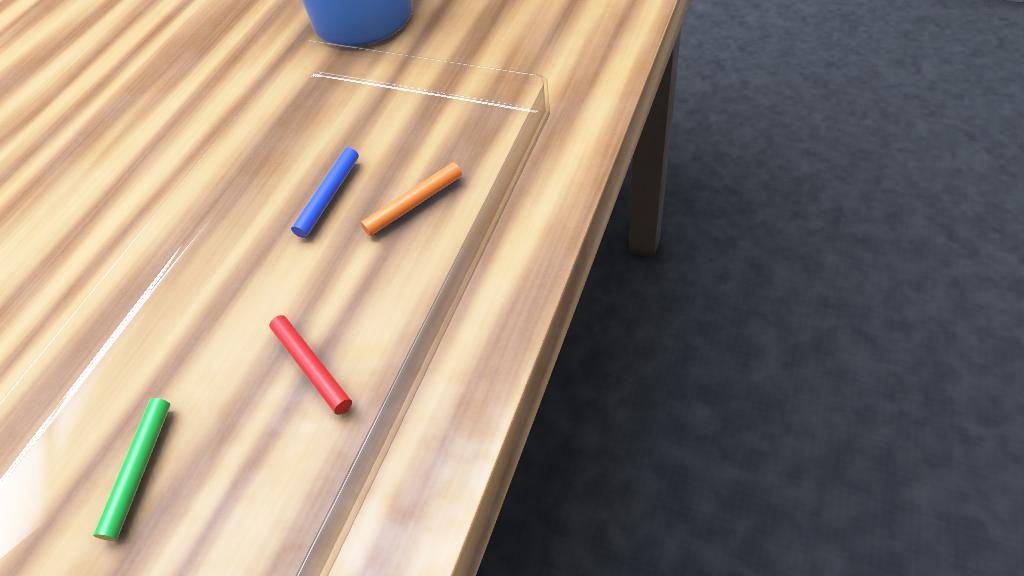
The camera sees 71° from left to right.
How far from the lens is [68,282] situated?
509 millimetres

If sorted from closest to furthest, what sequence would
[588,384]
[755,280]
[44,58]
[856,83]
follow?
[44,58] → [588,384] → [755,280] → [856,83]

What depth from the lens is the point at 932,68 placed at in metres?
1.58

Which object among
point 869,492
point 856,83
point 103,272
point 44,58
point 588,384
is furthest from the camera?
point 856,83

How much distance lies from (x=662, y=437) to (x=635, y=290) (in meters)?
0.29

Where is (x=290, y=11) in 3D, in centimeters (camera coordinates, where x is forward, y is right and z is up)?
(67.8, -20.9, 26.1)

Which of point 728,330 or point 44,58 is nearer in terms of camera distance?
point 44,58

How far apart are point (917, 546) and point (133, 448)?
103.7cm

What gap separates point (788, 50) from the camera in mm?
1665

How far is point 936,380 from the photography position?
1161mm

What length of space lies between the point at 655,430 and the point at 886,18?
1.21 m

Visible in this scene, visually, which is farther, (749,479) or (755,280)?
(755,280)

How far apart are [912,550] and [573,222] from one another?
85.2cm

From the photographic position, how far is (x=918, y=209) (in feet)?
4.47

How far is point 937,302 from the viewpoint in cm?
124.3

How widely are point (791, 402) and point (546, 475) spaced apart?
1.361ft

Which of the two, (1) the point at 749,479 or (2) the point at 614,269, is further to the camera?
(2) the point at 614,269

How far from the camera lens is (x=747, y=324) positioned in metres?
1.26

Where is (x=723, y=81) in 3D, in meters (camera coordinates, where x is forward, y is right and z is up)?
(1.626, 0.479, 0.468)

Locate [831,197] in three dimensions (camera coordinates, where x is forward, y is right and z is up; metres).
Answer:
(1.401, 0.623, 0.177)

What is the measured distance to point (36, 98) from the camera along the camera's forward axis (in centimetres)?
64.0

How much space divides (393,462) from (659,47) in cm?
39.9

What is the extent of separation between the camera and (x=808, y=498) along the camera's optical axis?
107.4 centimetres
